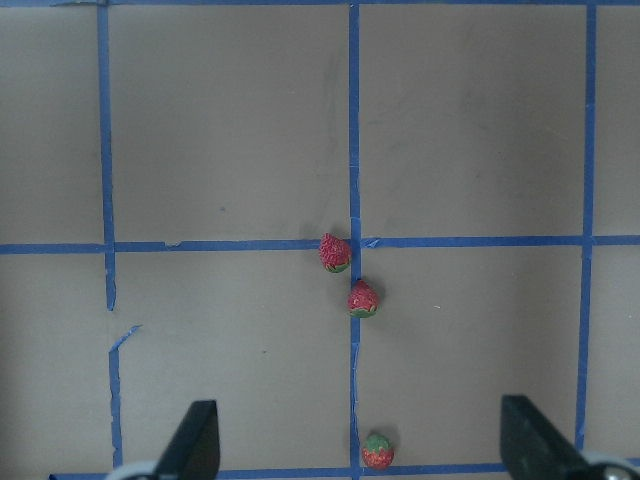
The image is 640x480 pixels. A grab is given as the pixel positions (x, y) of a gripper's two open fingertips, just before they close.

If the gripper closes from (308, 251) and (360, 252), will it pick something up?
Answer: Yes

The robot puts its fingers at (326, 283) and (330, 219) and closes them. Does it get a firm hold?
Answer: Yes

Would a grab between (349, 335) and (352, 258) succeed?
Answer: No

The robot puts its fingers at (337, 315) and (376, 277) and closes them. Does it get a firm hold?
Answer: Yes

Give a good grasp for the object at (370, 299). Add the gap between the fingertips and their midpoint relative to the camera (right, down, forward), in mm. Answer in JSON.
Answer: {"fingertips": [[337, 311], [382, 285]], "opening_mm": 52, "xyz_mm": [38, 56, 459]}

